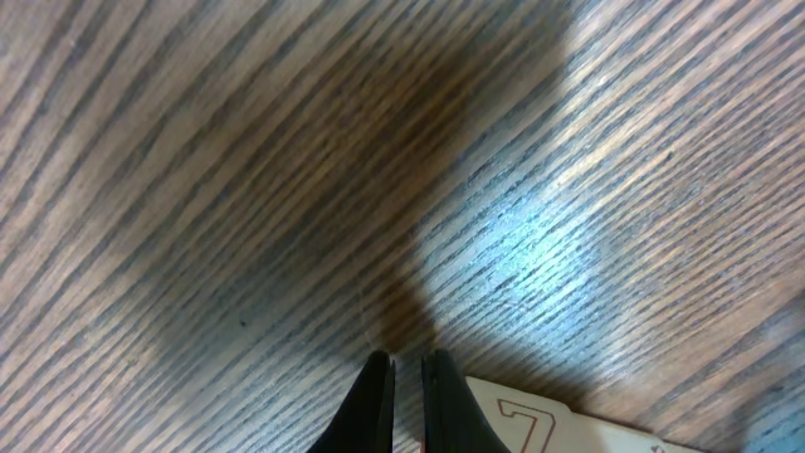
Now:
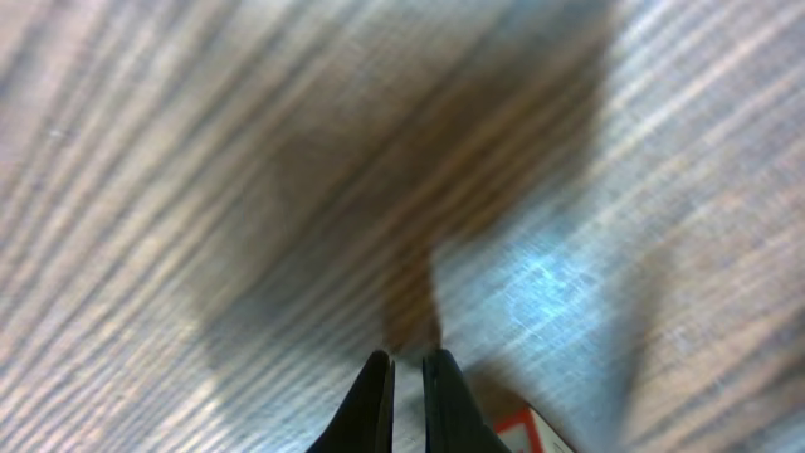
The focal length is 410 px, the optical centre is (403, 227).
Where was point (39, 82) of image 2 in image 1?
out of view
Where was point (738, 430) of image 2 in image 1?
[777, 372]
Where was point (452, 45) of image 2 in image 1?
out of view
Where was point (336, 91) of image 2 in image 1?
out of view
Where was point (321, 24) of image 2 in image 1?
out of view
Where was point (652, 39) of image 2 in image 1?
out of view
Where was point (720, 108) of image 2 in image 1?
out of view
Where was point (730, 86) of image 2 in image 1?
out of view
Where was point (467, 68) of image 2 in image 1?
out of view
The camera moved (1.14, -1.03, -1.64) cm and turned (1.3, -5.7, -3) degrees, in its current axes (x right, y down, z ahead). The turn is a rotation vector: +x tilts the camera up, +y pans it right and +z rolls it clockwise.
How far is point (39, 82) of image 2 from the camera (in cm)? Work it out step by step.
Match in image 1: out of view, so can't triangulate
Estimated depth ≈ 7.6 cm
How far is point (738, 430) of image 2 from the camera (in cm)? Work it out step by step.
Match in image 1: (777, 372)
Lens distortion: small
Without the rotation = (777, 372) rotated by (-1.3, 5.7, 3) degrees = (854, 421)
Shift in x = 854 - 738 = 116 px
Pixels from centre = 854 - 403 = 451 px
Depth = (focal length × move right - pixels from centre × move ahead) / shift = (410 × 1.14 - 451 × (-1.64)) / 116 = (467.4 - (-739.64)) / 116 = 1207.04 / 116 = 10.4 cm
